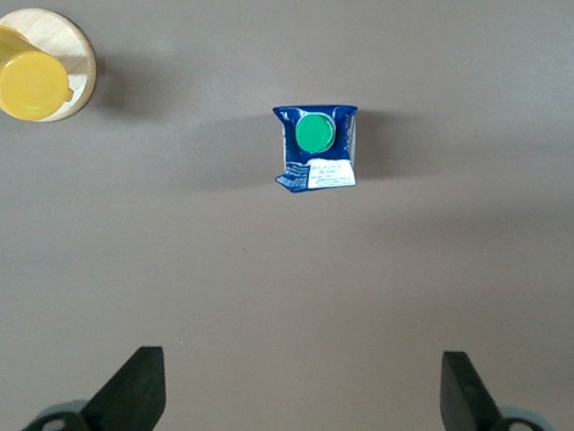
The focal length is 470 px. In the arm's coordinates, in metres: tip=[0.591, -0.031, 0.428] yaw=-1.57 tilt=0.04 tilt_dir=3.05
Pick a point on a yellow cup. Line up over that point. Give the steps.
Yellow cup: at (7, 72)
Spot straight below the gripper: (326, 205)
Gap right in the image ≈ -0.271 m
Gap up in the image ≈ 0.147 m
Image right, in the arm's axes = (cos(yaw), sin(yaw)) = (cos(-1.57), sin(-1.57)) = (0.001, -1.000)
Image up, in the arm's axes = (-sin(yaw), cos(yaw)) = (1.000, 0.001)
Move = gap right × image right + gap up × image up = -0.271 × (0.001, -1.000) + 0.147 × (1.000, 0.001) = (0.147, 0.271) m
Goal = tip + move = (0.591, -0.031) + (0.147, 0.271) = (0.738, 0.240) m
Distance to move = √(0.147² + 0.271²) = 0.308 m
Lined up before moving (within 0.02 m)? 0.308 ≥ 0.02, so no
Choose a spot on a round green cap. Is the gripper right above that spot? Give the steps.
Round green cap: at (318, 145)
Spot straight below the gripper: (326, 205)
Gap right in the image ≈ -0.001 m
Gap up in the image ≈ 0.077 m
Image right, in the arm's axes = (cos(yaw), sin(yaw)) = (cos(-1.57), sin(-1.57)) = (0.001, -1.000)
Image up, in the arm's axes = (-sin(yaw), cos(yaw)) = (1.000, 0.001)
Move = gap right × image right + gap up × image up = -0.001 × (0.001, -1.000) + 0.077 × (1.000, 0.001) = (0.077, 0.001) m
Goal = tip + move = (0.591, -0.031) + (0.077, 0.001) = (0.668, -0.030) m
Distance to move = √(0.077² + 0.001²) = 0.077 m
Lined up (within 0.02 m)? 0.077 ≥ 0.02, so no
